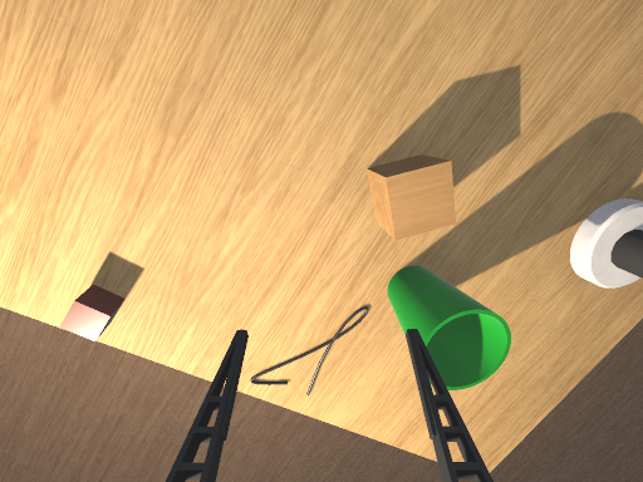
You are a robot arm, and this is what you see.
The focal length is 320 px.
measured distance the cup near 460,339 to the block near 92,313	294mm
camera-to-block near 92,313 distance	244mm
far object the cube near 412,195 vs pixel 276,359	pixel 276,359
